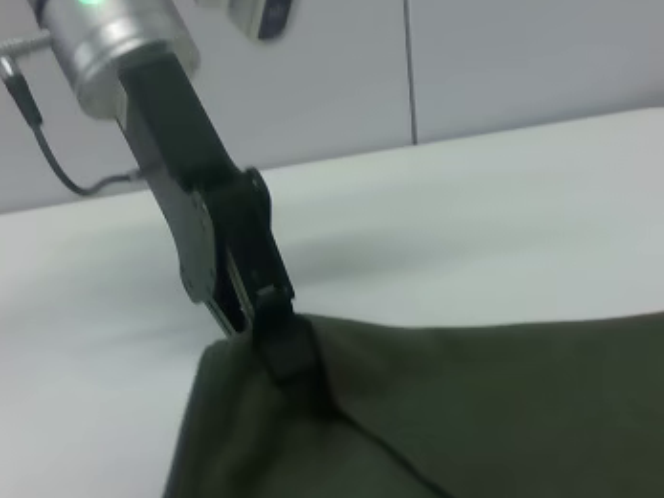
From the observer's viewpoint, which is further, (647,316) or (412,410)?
(647,316)

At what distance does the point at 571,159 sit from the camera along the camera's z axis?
78.4 centimetres

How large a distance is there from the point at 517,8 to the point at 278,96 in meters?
0.186

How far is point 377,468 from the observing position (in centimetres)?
42.3

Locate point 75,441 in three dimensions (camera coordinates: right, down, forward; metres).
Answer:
(-0.109, 0.081, 0.489)

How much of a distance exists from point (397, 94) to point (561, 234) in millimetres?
228

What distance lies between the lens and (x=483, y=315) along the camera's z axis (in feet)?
1.870

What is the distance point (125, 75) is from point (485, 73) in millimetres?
414

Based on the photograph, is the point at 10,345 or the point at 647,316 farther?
the point at 10,345

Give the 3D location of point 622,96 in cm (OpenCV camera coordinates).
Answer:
(22.1, -11.6, 89.1)

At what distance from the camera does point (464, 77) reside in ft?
2.799

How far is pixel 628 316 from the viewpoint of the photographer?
523 millimetres

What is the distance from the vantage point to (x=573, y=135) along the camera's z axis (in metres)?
0.836

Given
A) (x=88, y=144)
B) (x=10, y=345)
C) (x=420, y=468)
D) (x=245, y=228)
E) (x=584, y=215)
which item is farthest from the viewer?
(x=88, y=144)

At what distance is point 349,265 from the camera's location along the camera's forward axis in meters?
0.647

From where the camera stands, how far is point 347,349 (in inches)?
19.30

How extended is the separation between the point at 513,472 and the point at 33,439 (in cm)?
20.7

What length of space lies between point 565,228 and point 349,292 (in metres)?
0.140

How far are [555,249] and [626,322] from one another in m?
0.128

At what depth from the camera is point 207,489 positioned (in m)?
0.425

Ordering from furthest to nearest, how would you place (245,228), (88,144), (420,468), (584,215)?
(88,144) > (584,215) > (245,228) > (420,468)

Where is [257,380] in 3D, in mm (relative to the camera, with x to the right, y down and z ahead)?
(-31, 55, 482)
